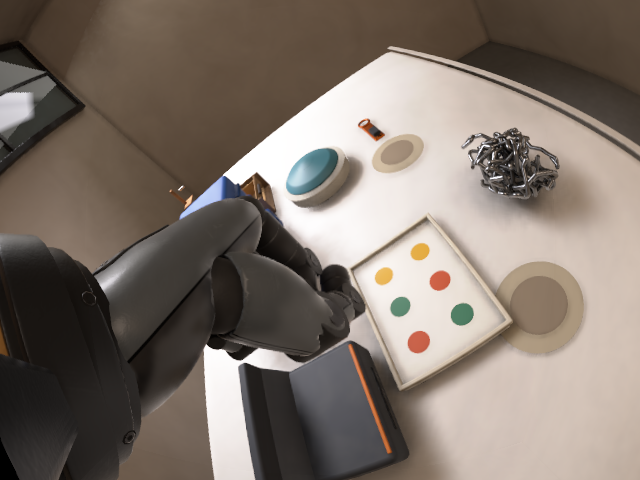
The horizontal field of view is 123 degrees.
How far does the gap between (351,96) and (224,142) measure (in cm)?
142.4

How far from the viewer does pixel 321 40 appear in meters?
1.672

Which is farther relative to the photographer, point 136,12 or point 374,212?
point 136,12

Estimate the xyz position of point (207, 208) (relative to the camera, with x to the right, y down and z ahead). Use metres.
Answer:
(-0.042, -0.012, 0.106)

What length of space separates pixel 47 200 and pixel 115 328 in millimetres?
1457

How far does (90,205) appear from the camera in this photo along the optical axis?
45.77 inches

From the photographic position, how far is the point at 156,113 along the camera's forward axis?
169.2 cm

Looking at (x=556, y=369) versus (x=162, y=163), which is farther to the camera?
(x=162, y=163)

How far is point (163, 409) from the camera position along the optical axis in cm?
92.2

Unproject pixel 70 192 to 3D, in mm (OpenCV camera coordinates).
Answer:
(-1195, -227, 1069)

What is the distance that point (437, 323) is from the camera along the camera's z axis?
0.321 m

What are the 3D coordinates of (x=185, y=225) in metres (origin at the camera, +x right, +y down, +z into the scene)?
(-0.043, -0.005, 0.089)

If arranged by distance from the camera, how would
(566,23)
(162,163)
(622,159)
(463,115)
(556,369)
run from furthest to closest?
(162,163) > (566,23) > (463,115) > (622,159) > (556,369)

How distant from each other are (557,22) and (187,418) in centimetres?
287.2

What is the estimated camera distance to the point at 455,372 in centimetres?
28.3

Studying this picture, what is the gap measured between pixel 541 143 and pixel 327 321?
46.4 cm

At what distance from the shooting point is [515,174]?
1.056 feet

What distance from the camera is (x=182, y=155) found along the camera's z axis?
194.2cm

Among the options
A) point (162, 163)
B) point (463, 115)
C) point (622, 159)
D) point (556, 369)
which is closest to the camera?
point (556, 369)

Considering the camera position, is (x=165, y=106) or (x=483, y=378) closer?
(x=483, y=378)

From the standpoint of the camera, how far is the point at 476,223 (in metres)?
0.369

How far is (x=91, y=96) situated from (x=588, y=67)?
126.96 inches

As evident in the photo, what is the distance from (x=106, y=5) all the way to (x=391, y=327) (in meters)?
2.244
